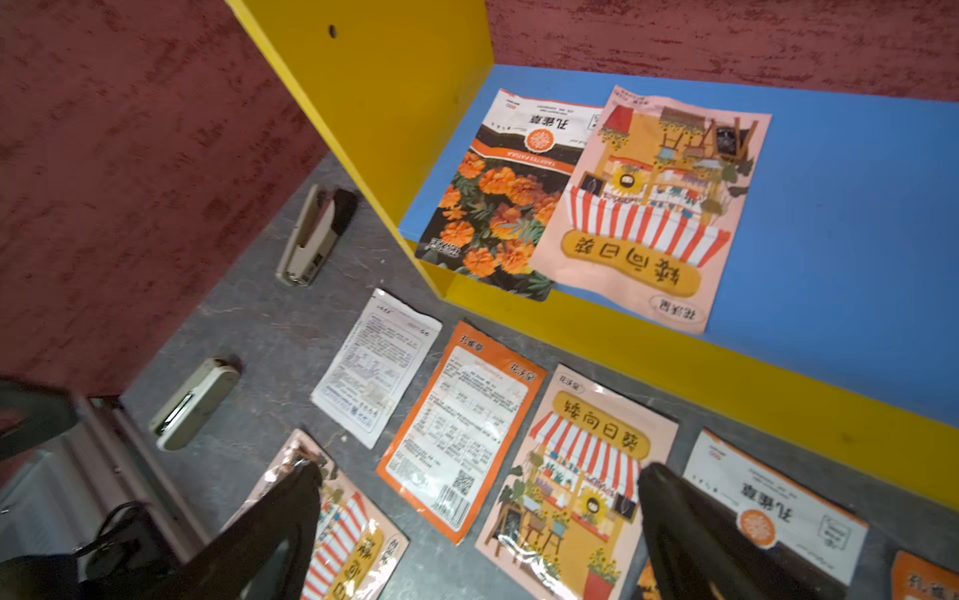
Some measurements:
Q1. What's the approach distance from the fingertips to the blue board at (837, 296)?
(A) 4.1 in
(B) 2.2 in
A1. A

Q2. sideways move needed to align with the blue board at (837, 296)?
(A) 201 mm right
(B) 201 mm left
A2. A

